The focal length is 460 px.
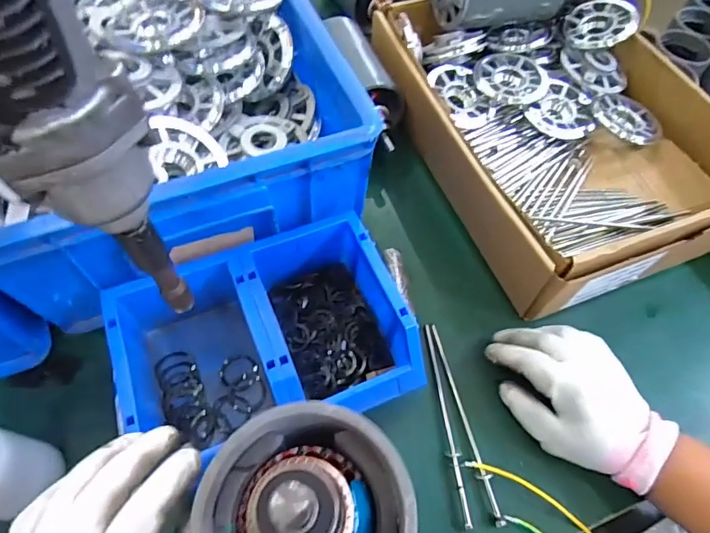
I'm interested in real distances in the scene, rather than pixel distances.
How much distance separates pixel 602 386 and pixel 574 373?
2.4 centimetres

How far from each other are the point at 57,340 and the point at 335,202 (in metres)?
0.270

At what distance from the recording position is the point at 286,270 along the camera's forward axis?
40.5cm

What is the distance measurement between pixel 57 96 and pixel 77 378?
1.127 ft

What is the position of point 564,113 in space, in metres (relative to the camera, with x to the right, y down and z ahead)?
(0.225, -0.164, 0.491)

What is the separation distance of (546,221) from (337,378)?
0.809 feet

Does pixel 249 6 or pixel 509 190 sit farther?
pixel 509 190

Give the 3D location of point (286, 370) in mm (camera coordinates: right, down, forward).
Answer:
(-49, 73, 324)

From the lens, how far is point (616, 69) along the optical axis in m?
0.504

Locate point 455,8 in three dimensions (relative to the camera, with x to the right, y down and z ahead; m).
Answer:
(0.107, -0.274, 0.486)

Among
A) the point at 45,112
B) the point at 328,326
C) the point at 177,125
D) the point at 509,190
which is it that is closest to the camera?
the point at 45,112

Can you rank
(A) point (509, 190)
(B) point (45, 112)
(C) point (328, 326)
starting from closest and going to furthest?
(B) point (45, 112) < (C) point (328, 326) < (A) point (509, 190)

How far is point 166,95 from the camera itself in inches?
14.33

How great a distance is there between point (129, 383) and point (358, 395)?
6.35 inches

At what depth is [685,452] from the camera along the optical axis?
328 millimetres

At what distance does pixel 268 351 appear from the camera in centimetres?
32.7

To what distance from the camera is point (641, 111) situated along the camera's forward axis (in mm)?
490

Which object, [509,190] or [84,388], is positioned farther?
[509,190]

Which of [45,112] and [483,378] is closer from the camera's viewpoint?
[45,112]

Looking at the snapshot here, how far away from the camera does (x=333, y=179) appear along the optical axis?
0.380 meters

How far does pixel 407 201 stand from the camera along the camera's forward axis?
0.488 meters

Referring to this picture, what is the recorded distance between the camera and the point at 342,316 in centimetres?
41.3

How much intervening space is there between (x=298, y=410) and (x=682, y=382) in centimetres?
42.0
